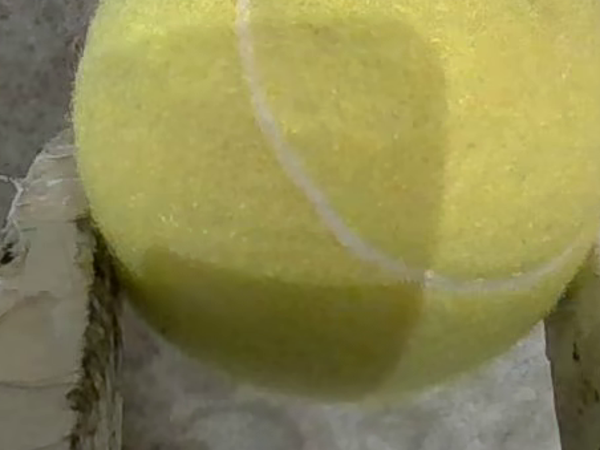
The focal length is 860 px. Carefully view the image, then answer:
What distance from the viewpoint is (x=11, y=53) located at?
425 mm

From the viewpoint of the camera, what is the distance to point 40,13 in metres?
0.417

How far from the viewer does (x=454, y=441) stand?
1.685ft

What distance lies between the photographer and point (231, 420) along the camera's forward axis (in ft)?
1.664

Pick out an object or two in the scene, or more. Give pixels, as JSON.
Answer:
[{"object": "fuzzy yellow-green tennis ball", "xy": [351, 117]}]

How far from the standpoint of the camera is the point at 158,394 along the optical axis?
1.641 feet

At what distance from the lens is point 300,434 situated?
20.11 inches

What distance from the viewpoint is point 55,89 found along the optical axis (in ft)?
1.415
